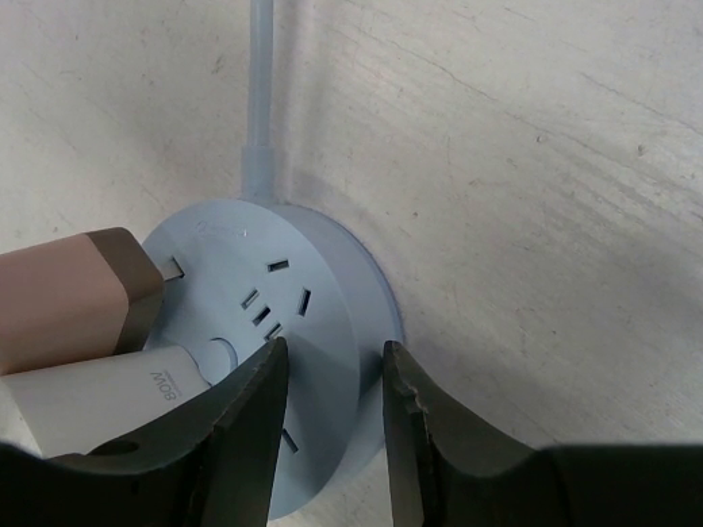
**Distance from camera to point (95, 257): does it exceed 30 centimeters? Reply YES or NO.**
NO

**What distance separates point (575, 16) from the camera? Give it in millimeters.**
Approximately 140 millimeters.

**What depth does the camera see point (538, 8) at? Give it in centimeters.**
Depth: 14.5 centimeters.

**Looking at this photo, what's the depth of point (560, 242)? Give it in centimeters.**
Estimated at 14.1 centimeters.

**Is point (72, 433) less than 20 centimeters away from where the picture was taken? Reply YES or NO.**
YES

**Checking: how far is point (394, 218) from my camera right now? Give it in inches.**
About 6.5 inches.

